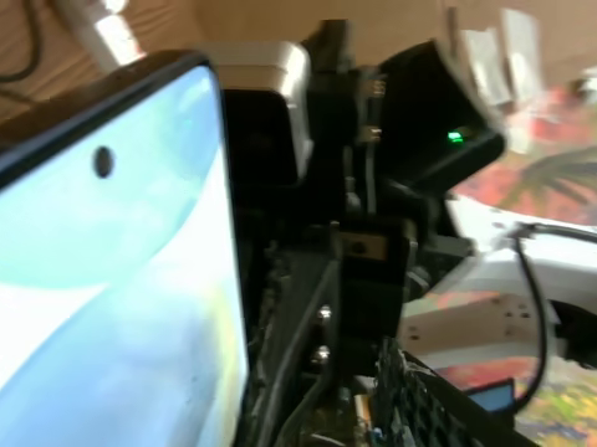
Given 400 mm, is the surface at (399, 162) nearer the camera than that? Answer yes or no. Yes.
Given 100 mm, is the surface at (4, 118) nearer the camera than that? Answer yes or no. No.
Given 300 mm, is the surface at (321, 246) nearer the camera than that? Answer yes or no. Yes.
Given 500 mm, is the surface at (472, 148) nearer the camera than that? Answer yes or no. Yes.
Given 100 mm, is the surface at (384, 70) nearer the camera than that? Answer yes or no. No.
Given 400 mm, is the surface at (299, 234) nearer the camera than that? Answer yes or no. Yes.
